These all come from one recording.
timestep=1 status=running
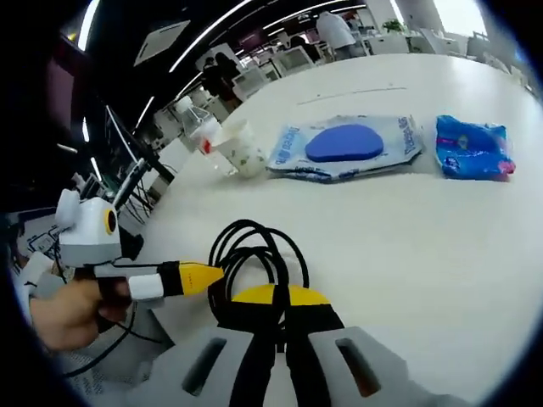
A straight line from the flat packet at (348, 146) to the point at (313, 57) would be 251.1 cm long.
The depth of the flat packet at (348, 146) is 21.2 cm.
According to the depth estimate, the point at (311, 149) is 24.1 cm from the camera.
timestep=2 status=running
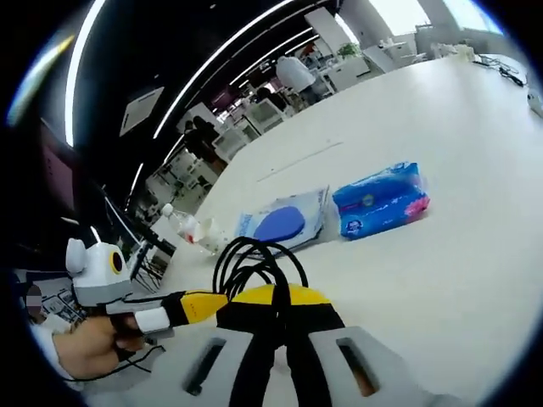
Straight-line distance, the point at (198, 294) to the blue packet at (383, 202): 24.8 cm.
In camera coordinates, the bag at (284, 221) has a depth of 32.6 cm.
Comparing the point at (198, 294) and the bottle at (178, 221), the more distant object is the bottle at (178, 221).
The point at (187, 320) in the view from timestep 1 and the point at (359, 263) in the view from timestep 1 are 21.6 cm apart.
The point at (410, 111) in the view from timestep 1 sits 21.1 cm from the camera.
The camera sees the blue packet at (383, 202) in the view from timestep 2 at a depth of 21.8 cm.
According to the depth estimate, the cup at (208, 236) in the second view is 34.6 cm from the camera.
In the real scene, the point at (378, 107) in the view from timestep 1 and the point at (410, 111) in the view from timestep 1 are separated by 6.3 cm, point to point.
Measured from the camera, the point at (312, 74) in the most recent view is 210.1 cm away.
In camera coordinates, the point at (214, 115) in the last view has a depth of 495.6 cm.
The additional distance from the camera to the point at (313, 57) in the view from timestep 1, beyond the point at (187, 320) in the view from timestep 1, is 158.4 cm.
